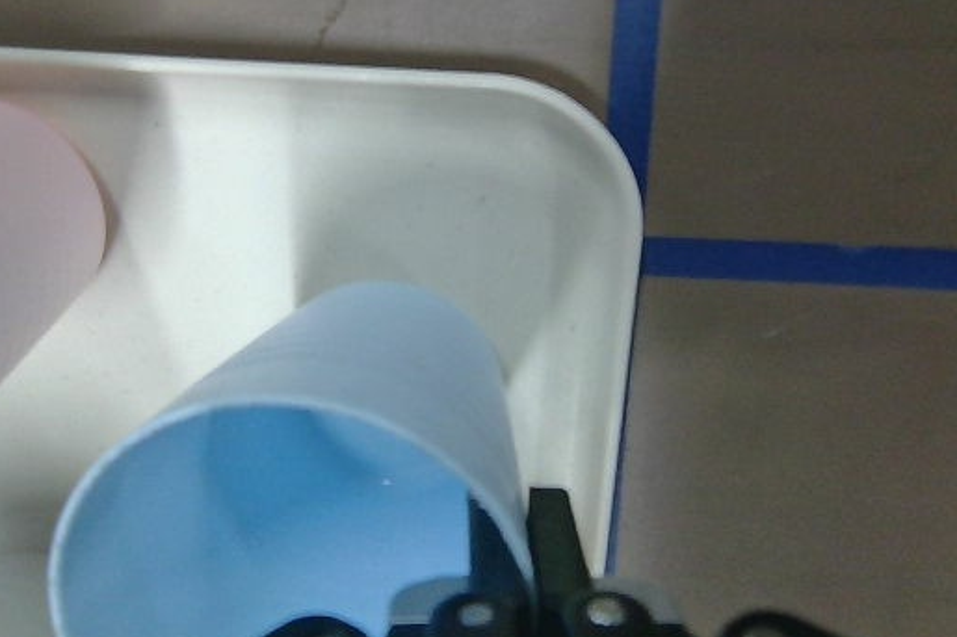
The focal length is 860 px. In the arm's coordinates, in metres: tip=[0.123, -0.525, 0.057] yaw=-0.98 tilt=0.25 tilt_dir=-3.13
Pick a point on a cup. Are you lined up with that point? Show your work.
Cup: at (307, 480)
Spot straight below the gripper: (540, 379)
Error right in the image ≈ -0.052 m
Error up in the image ≈ -0.013 m
Image right, in the arm's axes = (cos(yaw), sin(yaw)) = (cos(-0.98), sin(-0.98)) = (0.557, -0.830)
Image up, in the arm's axes = (-sin(yaw), cos(yaw)) = (0.830, 0.557)
Move = error right × image right + error up × image up = -0.052 × (0.557, -0.830) + (-0.013) × (0.830, 0.557) = (-0.040, 0.036) m
New position = tip + move = (0.123, -0.525) + (-0.040, 0.036) = (0.083, -0.489) m
Length of the move = √((-0.040)² + 0.036²) = 0.054 m
Lined up (within 0.02 m)? 0.054 ≥ 0.02, so no
